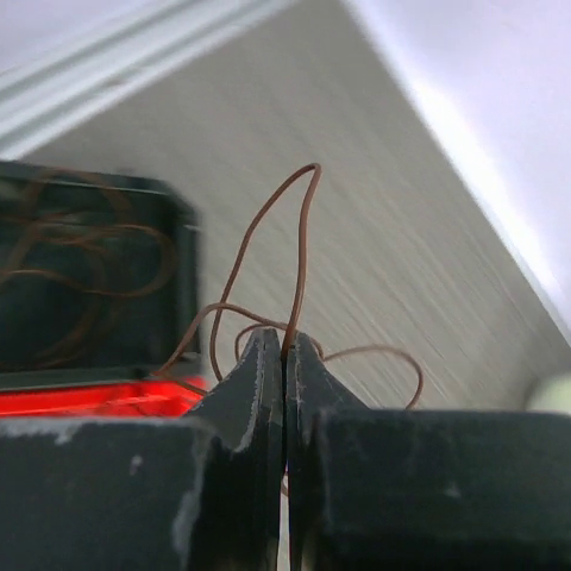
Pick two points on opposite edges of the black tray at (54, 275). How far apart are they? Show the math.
Actual span ≈ 11.6 cm
Edge pixels: (54, 173), (54, 386)
Span in the image = 386 - 173 = 213 px
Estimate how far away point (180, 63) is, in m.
0.391
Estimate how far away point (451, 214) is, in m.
0.534
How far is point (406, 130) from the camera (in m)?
0.518
